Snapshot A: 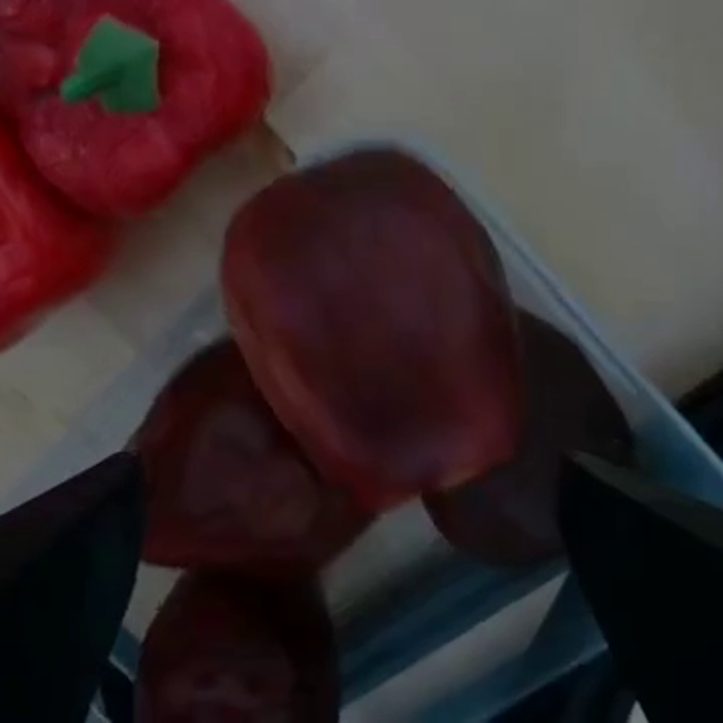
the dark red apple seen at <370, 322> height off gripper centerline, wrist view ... Up: 18 mm.
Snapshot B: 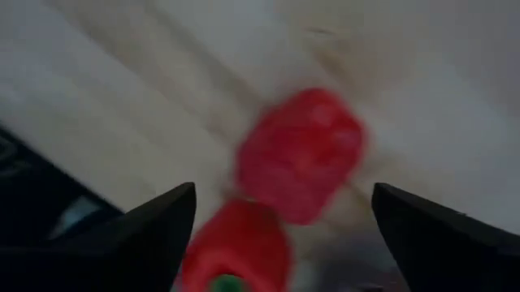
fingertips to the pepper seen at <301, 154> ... 32 mm.
